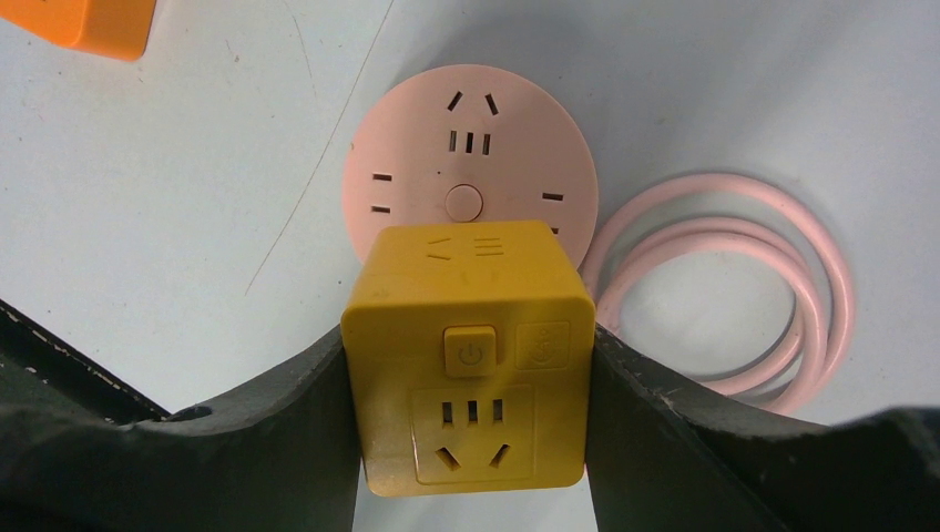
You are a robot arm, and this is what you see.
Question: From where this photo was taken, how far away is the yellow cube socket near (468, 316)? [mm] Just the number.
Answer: 108

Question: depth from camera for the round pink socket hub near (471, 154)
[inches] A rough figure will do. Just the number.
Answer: 7

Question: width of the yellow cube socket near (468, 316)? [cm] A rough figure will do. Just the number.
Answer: 6

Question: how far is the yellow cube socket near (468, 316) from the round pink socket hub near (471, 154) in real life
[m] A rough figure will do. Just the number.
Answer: 0.09

